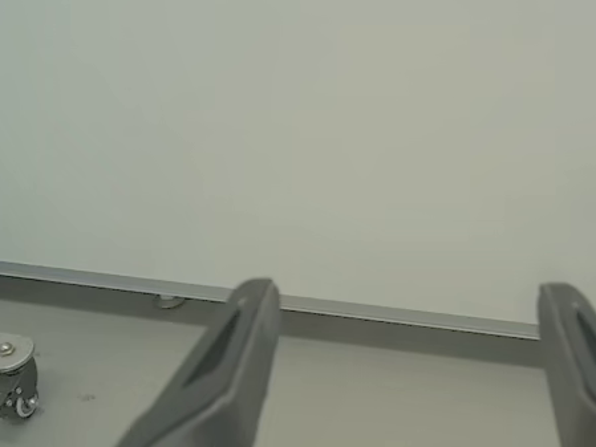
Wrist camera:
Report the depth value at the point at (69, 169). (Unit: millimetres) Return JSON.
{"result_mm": 636}
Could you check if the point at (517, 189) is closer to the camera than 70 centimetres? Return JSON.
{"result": true}
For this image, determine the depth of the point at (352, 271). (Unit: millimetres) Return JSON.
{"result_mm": 615}
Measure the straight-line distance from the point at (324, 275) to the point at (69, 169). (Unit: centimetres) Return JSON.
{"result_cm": 25.6}
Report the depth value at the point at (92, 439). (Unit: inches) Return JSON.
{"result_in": 24.5}
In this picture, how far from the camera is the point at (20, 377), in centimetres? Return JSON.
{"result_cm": 63.1}
